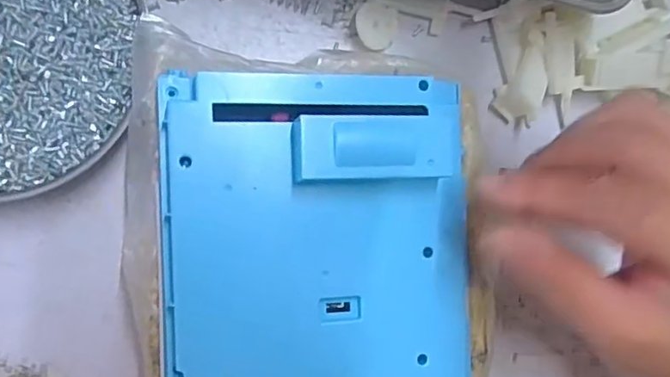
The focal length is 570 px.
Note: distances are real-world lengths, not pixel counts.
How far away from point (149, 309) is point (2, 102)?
0.112 m

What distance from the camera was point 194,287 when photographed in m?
0.214

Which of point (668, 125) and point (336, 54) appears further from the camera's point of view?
point (336, 54)

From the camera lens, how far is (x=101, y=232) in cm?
26.5

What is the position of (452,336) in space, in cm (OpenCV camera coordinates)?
(4.9, 6.2, 23.7)

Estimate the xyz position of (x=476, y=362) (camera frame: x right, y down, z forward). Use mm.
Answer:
(64, 80, 256)

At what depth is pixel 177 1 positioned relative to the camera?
273 mm

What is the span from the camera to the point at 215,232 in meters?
0.216

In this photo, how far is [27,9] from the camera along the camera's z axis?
9.63 inches

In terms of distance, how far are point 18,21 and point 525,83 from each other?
24.2 centimetres

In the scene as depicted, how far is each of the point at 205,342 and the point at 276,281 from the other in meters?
0.036

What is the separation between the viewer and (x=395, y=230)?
0.762 ft

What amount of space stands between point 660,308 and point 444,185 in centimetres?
8.9

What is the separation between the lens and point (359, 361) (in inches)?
8.93

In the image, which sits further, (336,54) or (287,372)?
(336,54)

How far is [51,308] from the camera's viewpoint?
10.28 inches

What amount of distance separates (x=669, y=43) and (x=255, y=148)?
8.51 inches

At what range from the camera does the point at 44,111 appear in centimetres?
24.7

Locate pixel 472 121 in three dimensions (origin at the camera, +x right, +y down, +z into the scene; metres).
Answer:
(0.063, -0.030, 0.266)

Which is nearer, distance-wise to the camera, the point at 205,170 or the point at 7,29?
the point at 205,170

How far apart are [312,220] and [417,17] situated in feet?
0.432
